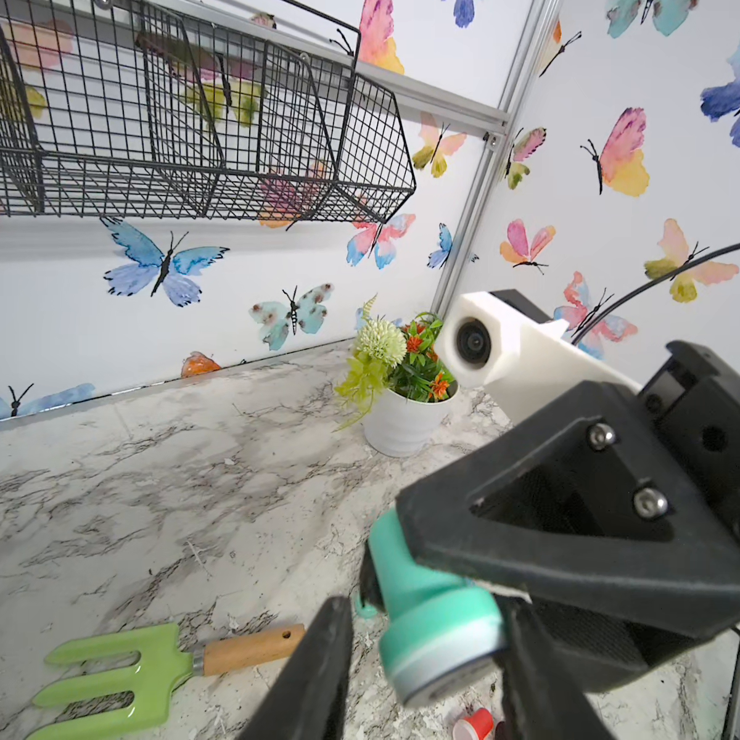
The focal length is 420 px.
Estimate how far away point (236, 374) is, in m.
0.617
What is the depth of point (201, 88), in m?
0.420
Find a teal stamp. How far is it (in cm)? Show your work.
Location: (417, 596)
Edge pixels: (385, 609), (493, 598)
Span in the image = sqrt((493 - 385)**2 + (609 - 598)**2) = 109 px
Real span ~ 2.2 cm
Depth = focal length * real span / span in the image = 420 * 2.2 / 109 = 8.5 cm
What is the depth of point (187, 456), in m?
0.487
